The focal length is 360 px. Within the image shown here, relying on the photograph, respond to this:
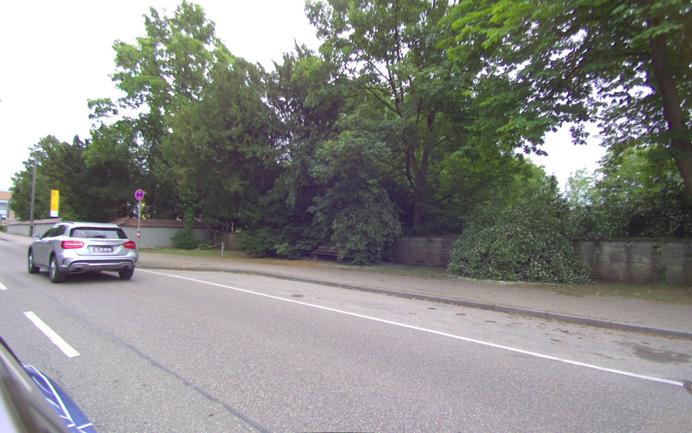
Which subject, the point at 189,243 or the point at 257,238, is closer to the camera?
the point at 257,238

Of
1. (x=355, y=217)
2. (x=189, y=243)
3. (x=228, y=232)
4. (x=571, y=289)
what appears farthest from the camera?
(x=228, y=232)

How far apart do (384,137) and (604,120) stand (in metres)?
9.13

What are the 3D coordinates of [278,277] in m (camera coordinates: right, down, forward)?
(-2.05, 1.99, 11.85)

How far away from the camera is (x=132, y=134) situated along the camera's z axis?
68.3 ft

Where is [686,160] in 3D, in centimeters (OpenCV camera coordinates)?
(860, -133, 894)

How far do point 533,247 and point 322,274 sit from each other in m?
6.65

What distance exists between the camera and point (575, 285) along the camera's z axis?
32.2 feet

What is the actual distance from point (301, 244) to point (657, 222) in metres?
13.5

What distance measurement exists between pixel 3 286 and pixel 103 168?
684 inches

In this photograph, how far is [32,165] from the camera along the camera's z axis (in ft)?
163

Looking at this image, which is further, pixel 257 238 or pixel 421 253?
pixel 257 238

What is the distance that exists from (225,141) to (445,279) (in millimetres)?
10638

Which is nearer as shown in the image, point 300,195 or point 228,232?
point 300,195

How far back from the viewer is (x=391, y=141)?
11500 mm

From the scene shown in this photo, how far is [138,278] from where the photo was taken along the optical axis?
9.32 meters

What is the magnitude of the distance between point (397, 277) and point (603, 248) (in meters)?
6.62

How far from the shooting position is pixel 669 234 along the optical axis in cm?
1102

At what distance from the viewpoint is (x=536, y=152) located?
423 inches

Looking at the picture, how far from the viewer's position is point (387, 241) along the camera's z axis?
48.6 feet

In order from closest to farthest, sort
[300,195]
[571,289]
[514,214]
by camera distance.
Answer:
[571,289], [514,214], [300,195]

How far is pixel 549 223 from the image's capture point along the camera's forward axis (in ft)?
36.4

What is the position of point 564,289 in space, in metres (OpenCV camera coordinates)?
(5.84, 1.88, 9.39)
